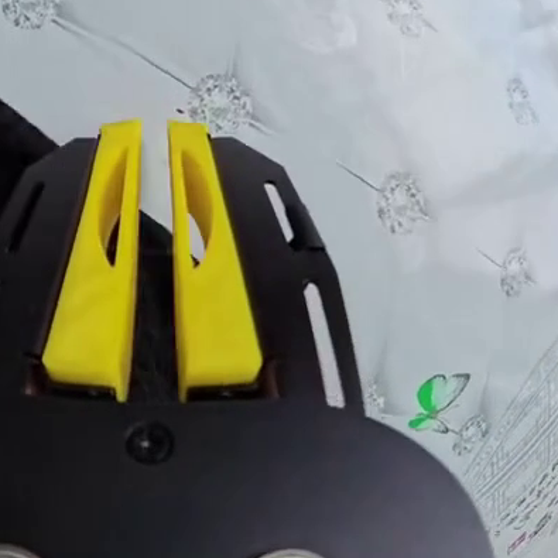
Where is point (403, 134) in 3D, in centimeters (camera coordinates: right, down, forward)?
(6.8, -6.9, 20.2)

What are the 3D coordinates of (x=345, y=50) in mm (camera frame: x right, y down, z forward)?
(40, -110, 184)

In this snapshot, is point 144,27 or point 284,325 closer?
point 284,325

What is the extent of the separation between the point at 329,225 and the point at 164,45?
114 millimetres

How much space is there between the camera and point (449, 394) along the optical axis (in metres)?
0.244

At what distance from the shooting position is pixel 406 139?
20.3cm

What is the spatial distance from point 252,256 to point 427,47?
0.639ft

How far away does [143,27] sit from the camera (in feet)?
0.476

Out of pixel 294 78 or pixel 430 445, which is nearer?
pixel 294 78

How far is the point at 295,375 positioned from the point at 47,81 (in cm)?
15.4

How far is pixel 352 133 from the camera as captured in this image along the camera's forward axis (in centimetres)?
19.1

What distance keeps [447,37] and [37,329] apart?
0.254 m

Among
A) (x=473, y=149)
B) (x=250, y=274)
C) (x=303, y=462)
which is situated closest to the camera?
(x=303, y=462)

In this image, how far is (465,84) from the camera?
0.217 m

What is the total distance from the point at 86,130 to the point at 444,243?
0.635 ft

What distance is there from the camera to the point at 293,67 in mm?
174

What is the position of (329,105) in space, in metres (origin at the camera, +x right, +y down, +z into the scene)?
(0.028, -0.080, 0.184)

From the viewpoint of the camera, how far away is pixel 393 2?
0.630ft

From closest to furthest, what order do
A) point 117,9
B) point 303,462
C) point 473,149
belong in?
point 303,462
point 117,9
point 473,149

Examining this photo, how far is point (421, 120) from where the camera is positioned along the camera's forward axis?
0.677ft

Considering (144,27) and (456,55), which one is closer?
(144,27)

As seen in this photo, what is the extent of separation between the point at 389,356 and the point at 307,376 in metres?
0.160

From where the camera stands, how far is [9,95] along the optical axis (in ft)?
0.423
